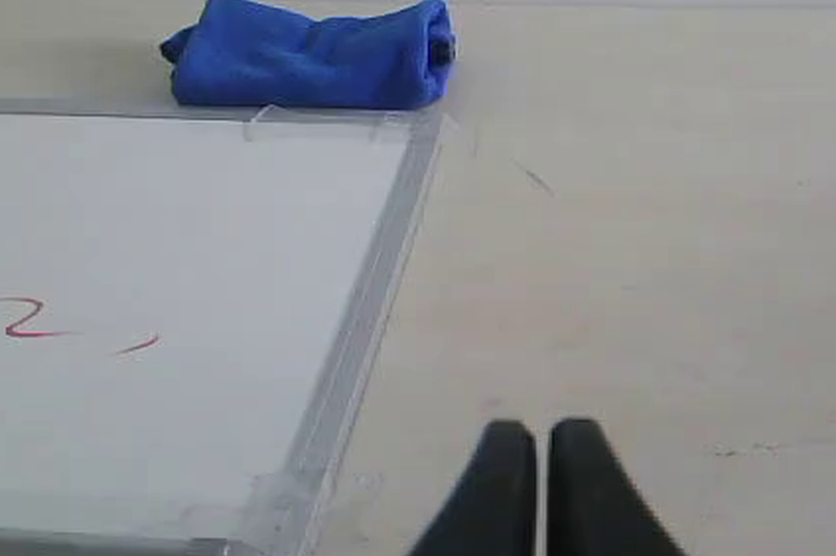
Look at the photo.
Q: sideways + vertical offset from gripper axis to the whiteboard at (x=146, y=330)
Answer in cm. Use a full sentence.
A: To line the gripper up with the whiteboard at (x=146, y=330) in its own frame, it should move 16.3 cm left and 10.6 cm down.
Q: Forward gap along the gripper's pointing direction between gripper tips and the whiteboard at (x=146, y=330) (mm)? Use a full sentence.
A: In the pointing direction, the distance still to close between the jaws and the whiteboard at (x=146, y=330) is 259 mm.
